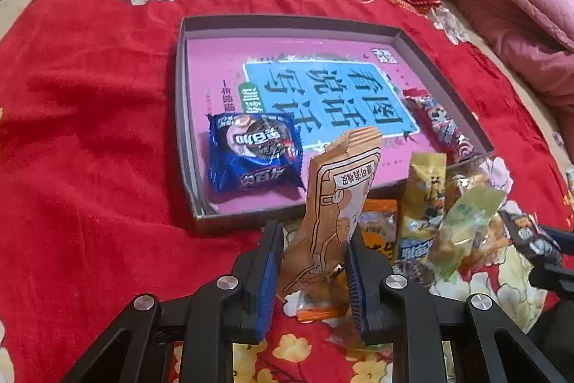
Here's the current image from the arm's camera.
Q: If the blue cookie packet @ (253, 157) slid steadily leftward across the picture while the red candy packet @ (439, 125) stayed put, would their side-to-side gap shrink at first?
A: no
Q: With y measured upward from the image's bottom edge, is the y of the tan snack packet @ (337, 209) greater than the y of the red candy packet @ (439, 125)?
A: no
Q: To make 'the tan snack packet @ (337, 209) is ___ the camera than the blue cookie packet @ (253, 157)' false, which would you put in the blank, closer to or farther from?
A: farther from
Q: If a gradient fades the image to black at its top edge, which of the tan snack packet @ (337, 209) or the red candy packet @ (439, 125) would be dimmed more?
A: the red candy packet
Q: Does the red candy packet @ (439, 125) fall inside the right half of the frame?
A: yes
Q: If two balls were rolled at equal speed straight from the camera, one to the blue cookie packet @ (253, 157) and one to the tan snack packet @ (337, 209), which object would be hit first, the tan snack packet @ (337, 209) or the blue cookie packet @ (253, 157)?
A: the tan snack packet
